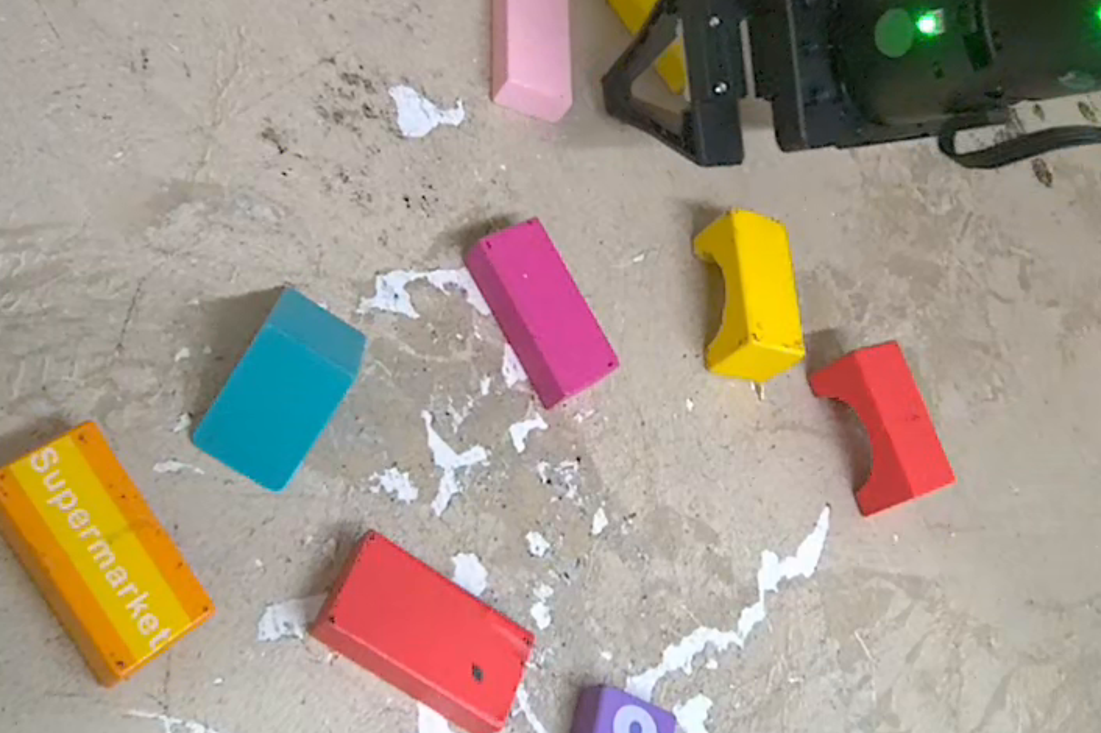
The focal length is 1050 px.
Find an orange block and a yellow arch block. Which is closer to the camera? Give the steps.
Orange block: pixel (105, 562), depth ≈ 26.3 cm
Yellow arch block: pixel (760, 342), depth ≈ 40.3 cm
Comparison: 26.3 < 40.3
Closer to the camera: orange block
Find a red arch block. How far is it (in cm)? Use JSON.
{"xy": [874, 381], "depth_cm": 42.9}
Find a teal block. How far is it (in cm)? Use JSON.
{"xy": [281, 393], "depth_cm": 30.2}
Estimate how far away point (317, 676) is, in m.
0.295
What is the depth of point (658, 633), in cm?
36.1
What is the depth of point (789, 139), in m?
0.368
